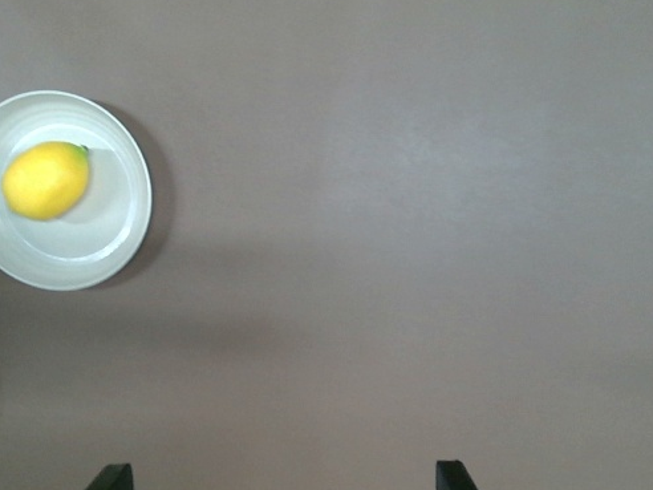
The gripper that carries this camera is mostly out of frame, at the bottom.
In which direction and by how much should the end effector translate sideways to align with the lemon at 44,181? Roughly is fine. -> 25 centimetres to the left
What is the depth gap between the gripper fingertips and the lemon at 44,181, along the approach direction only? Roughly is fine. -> about 34 centimetres
